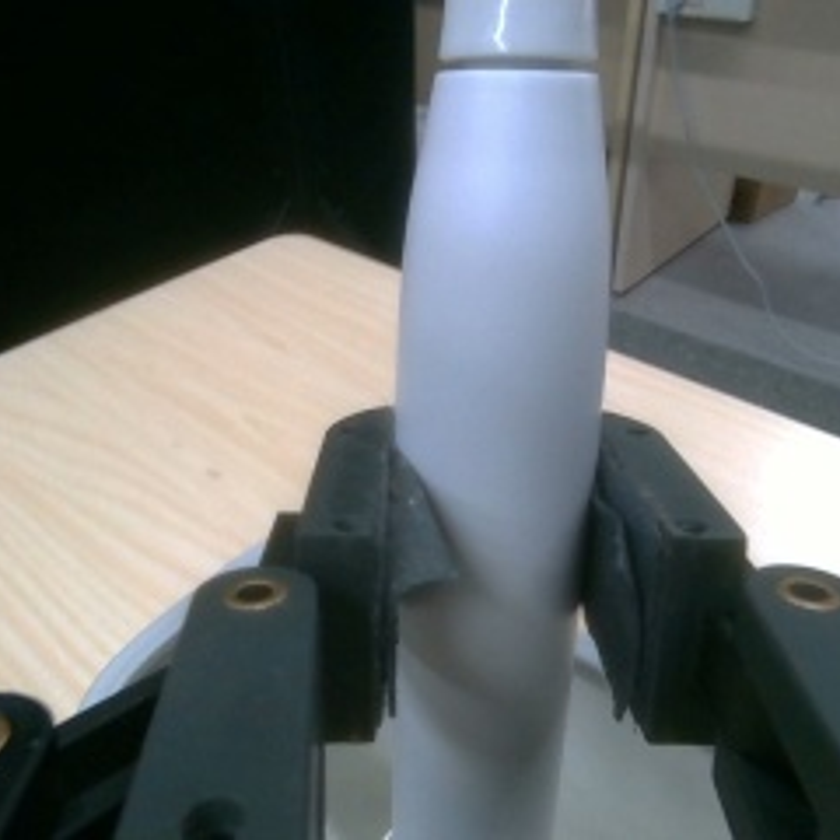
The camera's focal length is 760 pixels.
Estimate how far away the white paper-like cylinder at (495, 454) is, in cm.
9.2
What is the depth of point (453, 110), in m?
0.086
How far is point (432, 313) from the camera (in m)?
0.089
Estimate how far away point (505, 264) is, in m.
0.085
